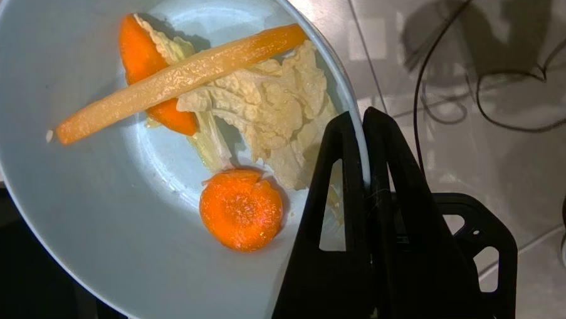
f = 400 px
(1) Looking at this photo, what's the depth of the spot at pixel 414,134 (mm)? Just the number.
Solution: 737
(2) How far into the scene is the spot at pixel 408,52, counting from the camera (mm)? Just the number.
Solution: 694
(3) Tell me how far into the scene the spot at pixel 430,19 sits, measured from the camera. (Unit: mm) Just the number.
Solution: 667
(4) does the spot at pixel 460,125 exceed 1200 millimeters in distance from the camera
Answer yes or no.
Solution: No
